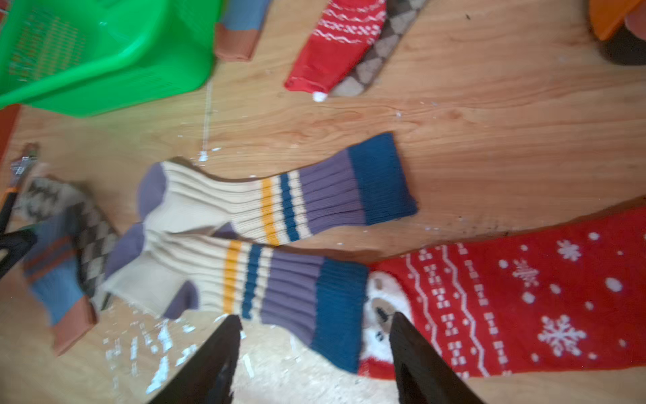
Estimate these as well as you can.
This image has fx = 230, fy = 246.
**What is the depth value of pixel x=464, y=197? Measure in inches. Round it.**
The depth is 7in.

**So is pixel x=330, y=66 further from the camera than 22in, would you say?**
Nope.

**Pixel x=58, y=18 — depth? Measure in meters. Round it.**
0.41m or so.

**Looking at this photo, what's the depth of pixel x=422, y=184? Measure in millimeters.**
Looks like 195mm.

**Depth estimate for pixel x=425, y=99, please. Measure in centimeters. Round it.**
Its depth is about 21cm.

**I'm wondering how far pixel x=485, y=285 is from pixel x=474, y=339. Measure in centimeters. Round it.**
approx 3cm

